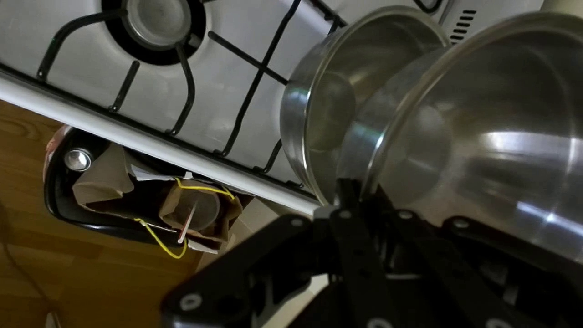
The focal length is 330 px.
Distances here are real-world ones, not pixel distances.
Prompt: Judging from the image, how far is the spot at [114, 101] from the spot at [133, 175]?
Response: ~29 cm.

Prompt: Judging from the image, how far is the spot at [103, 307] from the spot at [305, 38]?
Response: ~132 cm.

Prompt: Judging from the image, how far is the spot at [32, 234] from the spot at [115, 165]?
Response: ~77 cm.

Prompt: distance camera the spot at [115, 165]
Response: ~59 cm.

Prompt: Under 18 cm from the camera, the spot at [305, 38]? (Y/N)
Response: N.

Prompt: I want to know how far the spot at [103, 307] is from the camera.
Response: ~127 cm.

